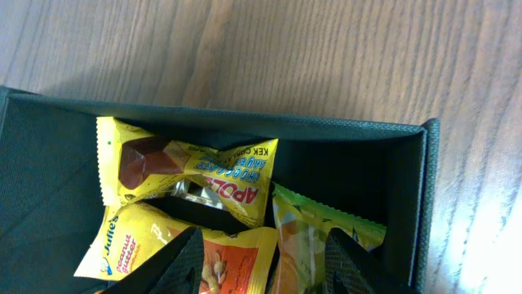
Would pulling the yellow Apollo packet located at column 145, row 162 toward the green packet located at column 305, row 217 mean dragging it to the right in the image?
yes
To shift a digital zoom from framing the green packet located at column 305, row 217 to framing the yellow Apollo packet located at column 145, row 162, which horizontal direction must the view pan in the image, left or right?
left
